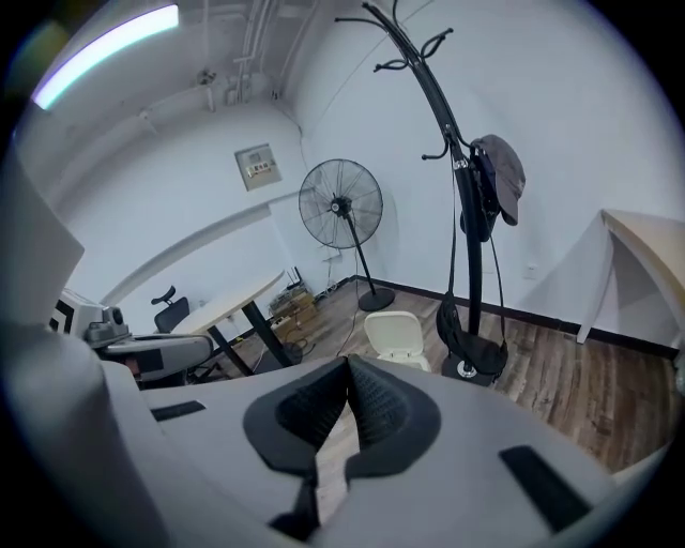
Give the pixel coordinates of the raised lid.

(397, 335)

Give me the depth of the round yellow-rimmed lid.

not in view

